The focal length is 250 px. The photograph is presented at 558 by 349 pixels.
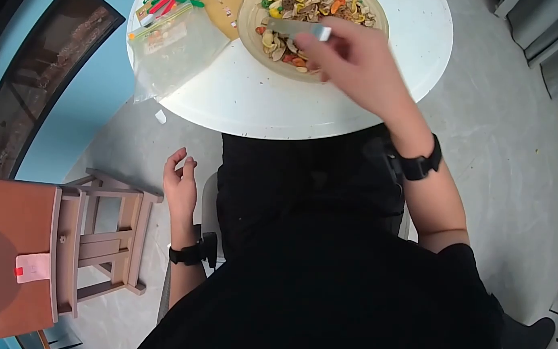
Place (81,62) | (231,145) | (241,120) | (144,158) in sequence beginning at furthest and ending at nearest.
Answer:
(144,158) > (81,62) > (231,145) > (241,120)

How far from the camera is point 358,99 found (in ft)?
0.77

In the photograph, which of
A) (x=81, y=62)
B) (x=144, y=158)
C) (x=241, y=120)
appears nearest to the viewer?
(x=241, y=120)

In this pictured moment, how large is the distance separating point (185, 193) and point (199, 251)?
0.388 feet

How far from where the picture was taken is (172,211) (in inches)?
16.57

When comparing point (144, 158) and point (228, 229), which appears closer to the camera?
point (228, 229)

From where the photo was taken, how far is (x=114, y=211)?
1.29m

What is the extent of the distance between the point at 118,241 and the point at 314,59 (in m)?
1.09

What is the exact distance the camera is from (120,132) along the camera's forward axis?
114.7 centimetres

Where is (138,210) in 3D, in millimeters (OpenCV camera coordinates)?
(-646, 167, 1006)

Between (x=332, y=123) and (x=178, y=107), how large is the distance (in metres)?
0.30

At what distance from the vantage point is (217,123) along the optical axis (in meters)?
0.45

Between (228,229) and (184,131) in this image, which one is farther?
(184,131)

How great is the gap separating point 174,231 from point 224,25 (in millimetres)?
446

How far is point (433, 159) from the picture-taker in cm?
25.3

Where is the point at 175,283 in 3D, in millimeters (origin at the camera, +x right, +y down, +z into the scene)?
(-194, 210, 414)

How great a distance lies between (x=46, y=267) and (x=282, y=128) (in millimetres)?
859

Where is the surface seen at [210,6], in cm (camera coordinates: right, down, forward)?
(-15.0, -40.5, 47.8)

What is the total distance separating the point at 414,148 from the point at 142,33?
1.992ft

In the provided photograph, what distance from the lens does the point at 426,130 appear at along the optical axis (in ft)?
0.82

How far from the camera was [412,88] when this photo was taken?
1.382ft

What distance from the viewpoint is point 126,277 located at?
3.253ft
